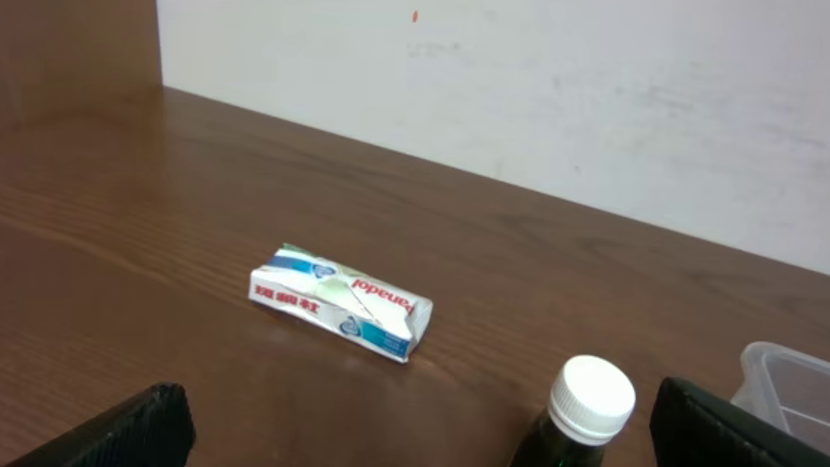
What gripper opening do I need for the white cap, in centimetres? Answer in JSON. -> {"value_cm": 2.8}
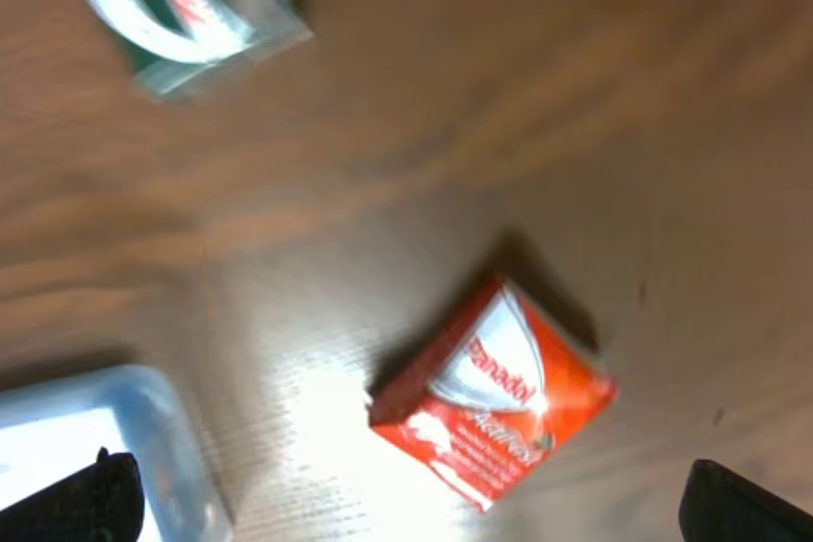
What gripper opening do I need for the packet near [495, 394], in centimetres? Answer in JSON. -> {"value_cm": 7.8}
